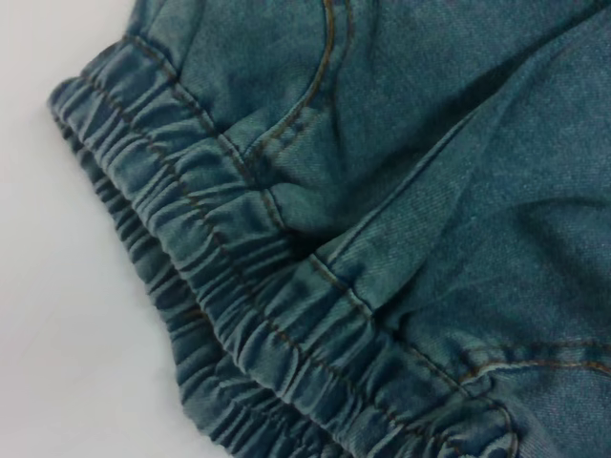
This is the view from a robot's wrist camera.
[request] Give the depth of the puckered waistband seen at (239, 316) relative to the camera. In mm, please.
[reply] 212
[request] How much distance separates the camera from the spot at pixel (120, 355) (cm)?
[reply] 22.5
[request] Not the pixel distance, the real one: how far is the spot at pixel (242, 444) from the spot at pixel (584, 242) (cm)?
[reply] 14.8
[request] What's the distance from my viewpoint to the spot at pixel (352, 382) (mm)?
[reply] 212
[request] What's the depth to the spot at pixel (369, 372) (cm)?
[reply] 21.2
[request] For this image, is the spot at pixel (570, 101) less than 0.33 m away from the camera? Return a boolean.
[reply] true
